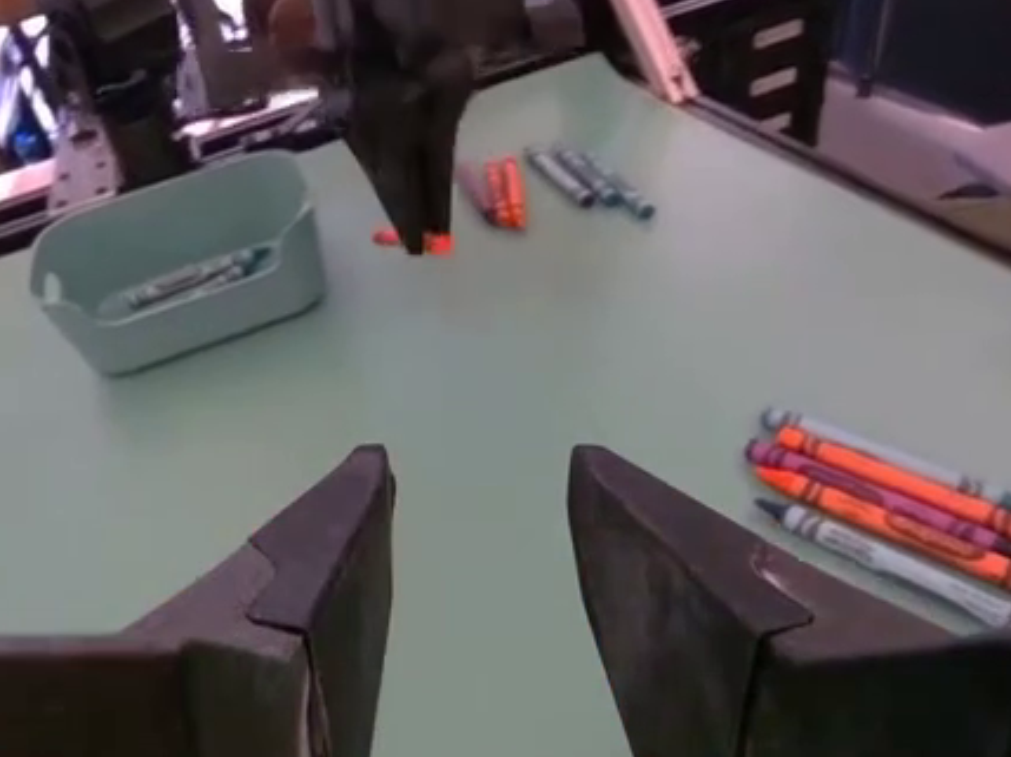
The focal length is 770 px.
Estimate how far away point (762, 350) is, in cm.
34.1
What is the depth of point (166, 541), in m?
0.324
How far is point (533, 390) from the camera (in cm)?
35.2
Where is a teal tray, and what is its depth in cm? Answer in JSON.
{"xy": [180, 262], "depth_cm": 48.5}
